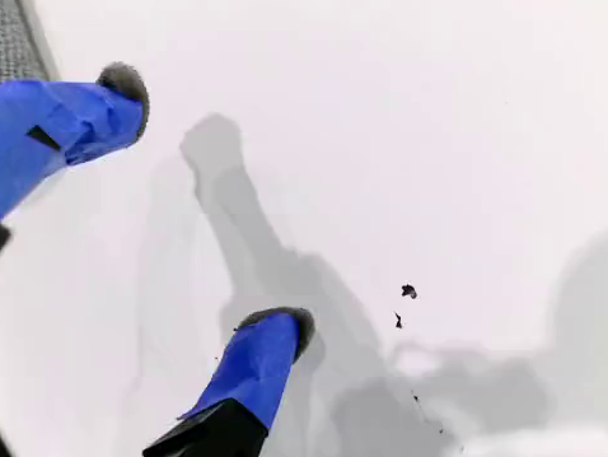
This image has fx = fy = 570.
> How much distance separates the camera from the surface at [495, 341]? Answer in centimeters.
roughly 13.8 centimeters
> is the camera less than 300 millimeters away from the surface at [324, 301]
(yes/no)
yes
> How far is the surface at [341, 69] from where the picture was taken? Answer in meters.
roughly 0.150 meters
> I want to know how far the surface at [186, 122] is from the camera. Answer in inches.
roughly 7.0 inches
